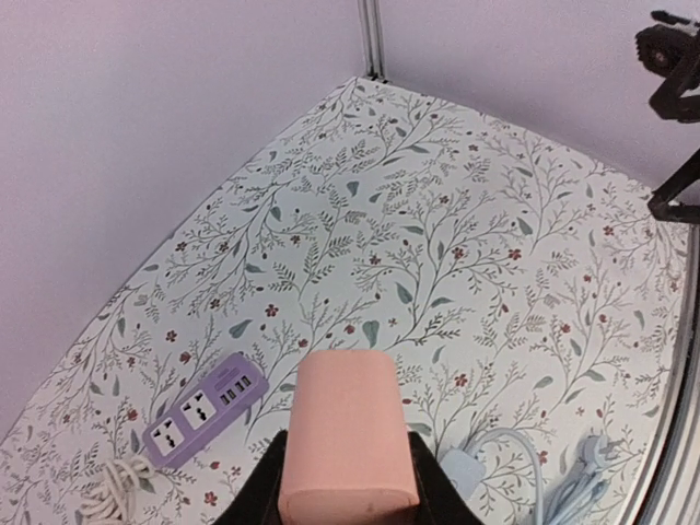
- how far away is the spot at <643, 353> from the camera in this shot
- 34.4 cm
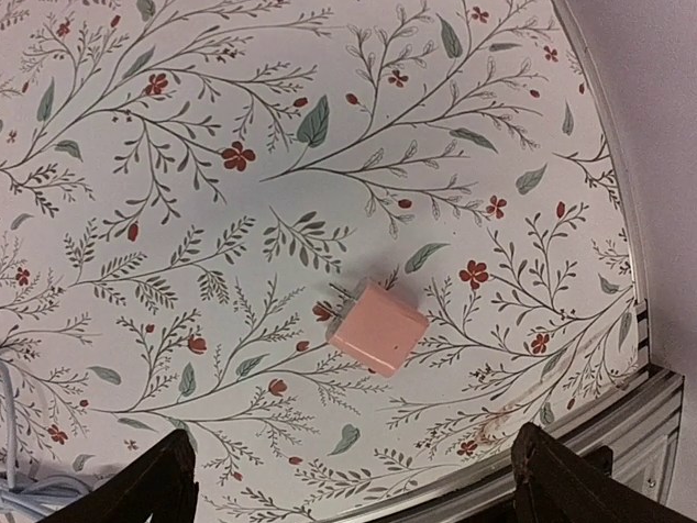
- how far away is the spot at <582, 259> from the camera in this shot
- 24.0 cm
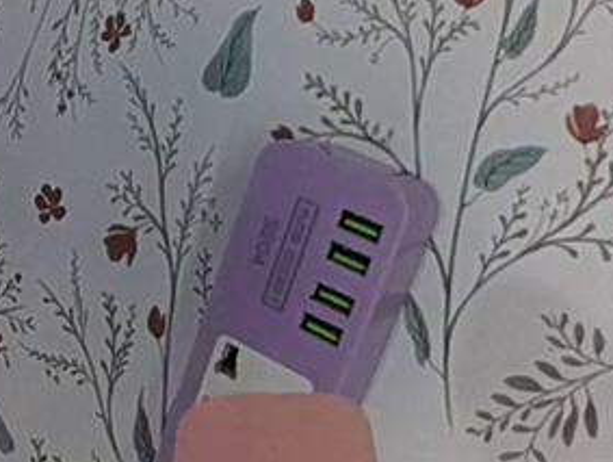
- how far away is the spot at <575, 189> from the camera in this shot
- 20.4 cm
